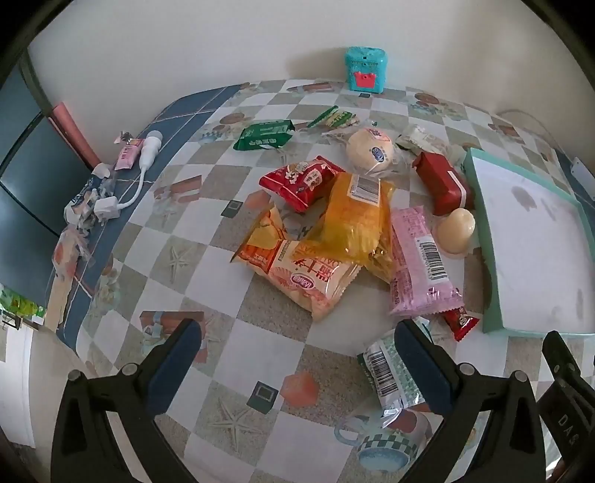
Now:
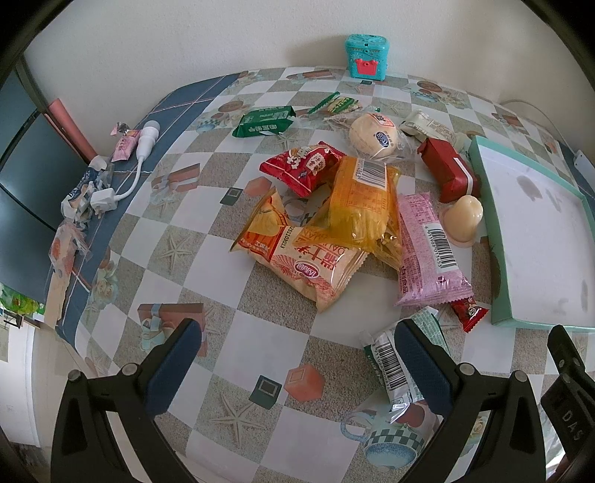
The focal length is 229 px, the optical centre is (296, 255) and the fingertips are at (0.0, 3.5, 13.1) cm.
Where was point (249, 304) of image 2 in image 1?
[248, 313]
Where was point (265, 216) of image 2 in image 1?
[264, 230]
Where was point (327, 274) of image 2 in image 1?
[321, 285]
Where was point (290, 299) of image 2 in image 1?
[287, 309]
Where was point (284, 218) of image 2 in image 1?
[282, 232]
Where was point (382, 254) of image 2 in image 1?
[373, 268]
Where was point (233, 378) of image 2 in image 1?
[231, 384]
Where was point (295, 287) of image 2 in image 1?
[291, 298]
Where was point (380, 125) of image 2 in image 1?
[376, 140]
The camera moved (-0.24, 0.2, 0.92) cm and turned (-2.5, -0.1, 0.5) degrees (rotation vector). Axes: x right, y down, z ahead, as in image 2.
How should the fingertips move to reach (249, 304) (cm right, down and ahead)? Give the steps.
In image 1: (248, 313)
Lens distortion: small
With the camera's turn undone = (248, 313) rotated by (2.5, 0.1, -0.5) degrees = (249, 303)
Parallax in y = 303 - 304 = -1 px, too small to triangulate
Depth ≈ 19.2 cm
Right of the camera = (x - centre x) × depth / focal length = (249 - 296) × 19.2 / 229 = -3.9 cm
Down from the camera = (y - centre y) × depth / focal length = (304 - 255) × 19.2 / 229 = 4.1 cm
Offset = (right, down, depth) - fingertips = (-3.9, 4.1, 19.2) - (0.0, 3.5, 13.1) = (-3.9, 0.6, 6.1) cm
Would closing now pinch that exact spot? no
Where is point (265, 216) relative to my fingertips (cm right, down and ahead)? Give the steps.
In image 1: (264, 230)
Lens distortion: small
With the camera's turn undone = (264, 230) rotated by (2.5, 0.1, -0.5) degrees = (264, 220)
Parallax in y = 220 - 216 = 4 px, too small to triangulate
Depth ≈ 17.4 cm
Right of the camera = (x - centre x) × depth / focal length = (265 - 296) × 17.4 / 229 = -2.4 cm
Down from the camera = (y - centre y) × depth / focal length = (216 - 255) × 17.4 / 229 = -3.0 cm
Offset = (right, down, depth) - fingertips = (-2.4, -3.0, 17.4) - (0.0, 3.5, 13.1) = (-2.4, -6.5, 4.3) cm
Would closing now pinch that exact spot? no
